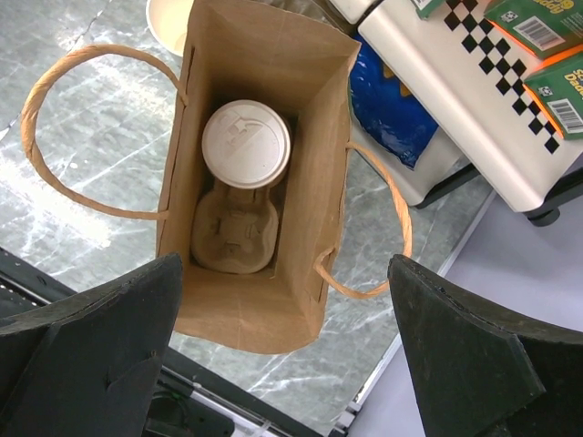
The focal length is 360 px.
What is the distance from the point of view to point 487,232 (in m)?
0.59

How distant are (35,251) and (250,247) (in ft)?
0.89

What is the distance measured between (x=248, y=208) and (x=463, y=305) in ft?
1.31

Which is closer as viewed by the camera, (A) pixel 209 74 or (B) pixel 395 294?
(B) pixel 395 294

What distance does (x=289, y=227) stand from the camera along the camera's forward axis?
421mm

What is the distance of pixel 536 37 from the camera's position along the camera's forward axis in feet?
0.98

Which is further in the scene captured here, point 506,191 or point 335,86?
point 506,191

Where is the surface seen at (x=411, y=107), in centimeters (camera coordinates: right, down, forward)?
(15.2, -14.6, 48.1)

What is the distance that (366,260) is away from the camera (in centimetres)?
54.2

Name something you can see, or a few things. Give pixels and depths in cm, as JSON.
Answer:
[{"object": "carrier", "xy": [232, 232], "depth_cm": 47.7}, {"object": "takeout coffee", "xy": [246, 145], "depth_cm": 36.0}]

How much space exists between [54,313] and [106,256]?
43.2 cm

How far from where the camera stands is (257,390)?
51.9cm

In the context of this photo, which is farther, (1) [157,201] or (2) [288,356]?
(2) [288,356]

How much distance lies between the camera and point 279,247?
1.505 ft

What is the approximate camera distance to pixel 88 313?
8.4 cm

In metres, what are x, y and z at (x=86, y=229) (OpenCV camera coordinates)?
(-0.275, 0.017, 0.461)

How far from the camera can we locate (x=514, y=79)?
0.32 m

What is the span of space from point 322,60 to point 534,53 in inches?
7.66
